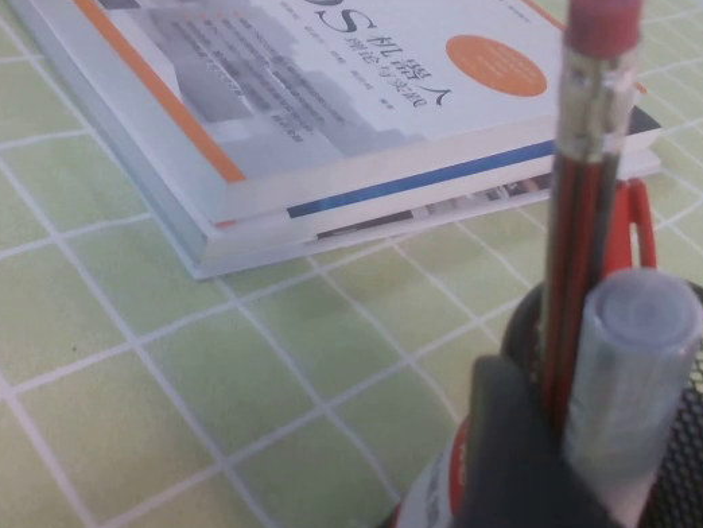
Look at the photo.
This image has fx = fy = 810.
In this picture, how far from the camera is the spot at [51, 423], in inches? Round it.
The depth is 9in.
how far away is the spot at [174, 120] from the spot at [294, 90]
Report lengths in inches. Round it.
Around 2in.
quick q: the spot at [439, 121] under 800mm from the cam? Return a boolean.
true
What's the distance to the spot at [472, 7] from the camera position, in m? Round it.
The spot at [472, 7] sits about 0.43m away.
